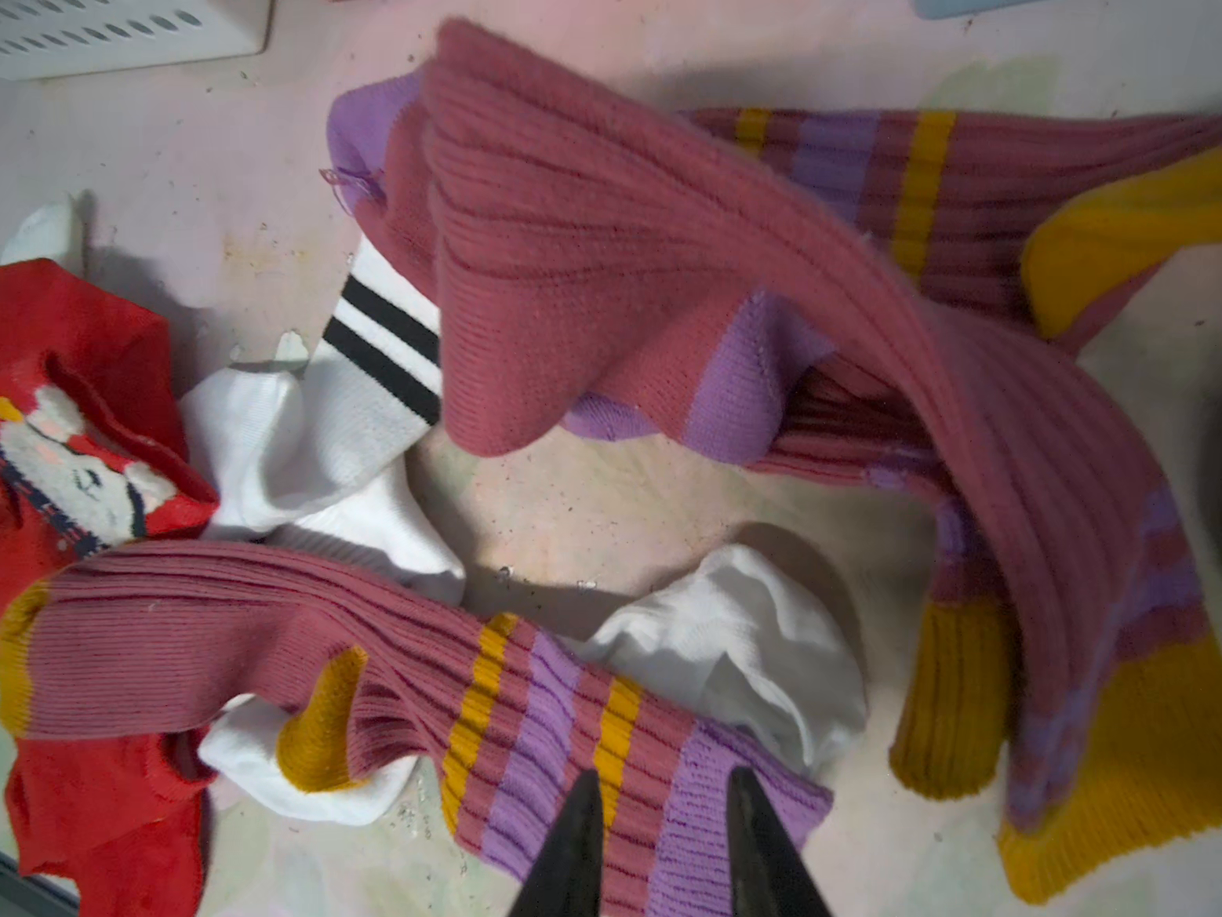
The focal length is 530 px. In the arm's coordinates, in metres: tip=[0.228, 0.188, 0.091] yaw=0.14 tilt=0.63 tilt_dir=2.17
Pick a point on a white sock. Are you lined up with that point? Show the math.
White sock: pixel (731, 642)
Going straight down, the gripper lands at: (721, 690)
Gap right in the image ≈ 0.004 m
Gap up in the image ≈ 0.014 m
Image right, in the arm's axes = (cos(yaw), sin(yaw)) = (cos(0.14), sin(0.14)) = (0.990, 0.140)
Image up, in the arm's axes = (-sin(yaw), cos(yaw)) = (-0.140, 0.990)
Move = gap right × image right + gap up × image up = 0.004 × (0.990, 0.140) + 0.014 × (-0.140, 0.990) = (0.002, 0.014) m
Goal = tip + move = (0.228, 0.188) + (0.002, 0.014) = (0.230, 0.202) m
Length of the move = √(0.002² + 0.014²) = 0.014 m
Lined up (within 0.02 m)? 0.014 < 0.02, so yes
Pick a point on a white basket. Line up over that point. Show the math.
White basket: pixel (155, 41)
Going straight down, the gripper lands at: (721, 690)
Gap right in the image ≈ -0.252 m
Gap up in the image ≈ 0.251 m
Image right, in the arm's axes = (cos(yaw), sin(yaw)) = (cos(0.14), sin(0.14)) = (0.990, 0.140)
Image up, in the arm's axes = (-sin(yaw), cos(yaw)) = (-0.140, 0.990)
Move = gap right × image right + gap up × image up = -0.252 × (0.990, 0.140) + 0.251 × (-0.140, 0.990) = (-0.285, 0.213) m
Goal = tip + move = (0.228, 0.188) + (-0.285, 0.213) = (-0.057, 0.401) m
Length of the move = √((-0.285)² + 0.213²) = 0.356 m
Lined up to begin with (within 0.02 m)? 0.356 ≥ 0.02, so no
